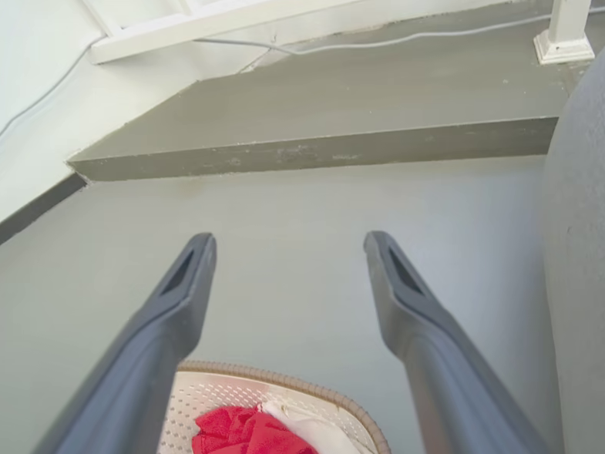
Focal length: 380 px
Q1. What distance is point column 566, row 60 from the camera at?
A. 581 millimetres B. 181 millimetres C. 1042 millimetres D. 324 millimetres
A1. A.

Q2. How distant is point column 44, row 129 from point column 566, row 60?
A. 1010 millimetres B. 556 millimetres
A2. A.

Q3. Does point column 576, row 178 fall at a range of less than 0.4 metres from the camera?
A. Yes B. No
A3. A.

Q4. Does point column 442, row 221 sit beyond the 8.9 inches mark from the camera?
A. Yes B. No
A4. A.

